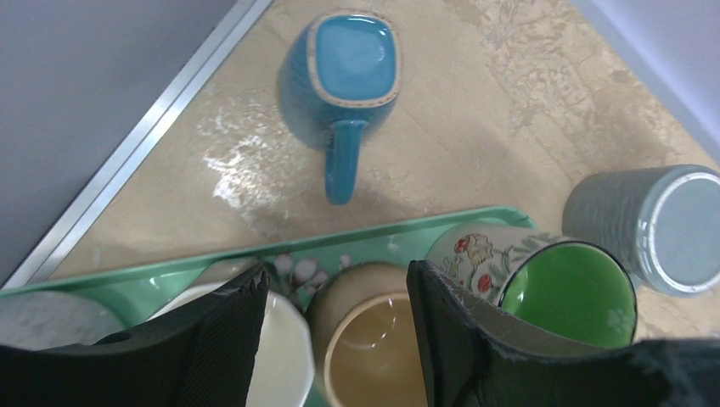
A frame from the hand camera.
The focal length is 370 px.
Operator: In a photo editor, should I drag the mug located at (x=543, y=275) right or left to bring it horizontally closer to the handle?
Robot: Left
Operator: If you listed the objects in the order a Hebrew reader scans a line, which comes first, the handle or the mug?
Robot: The mug
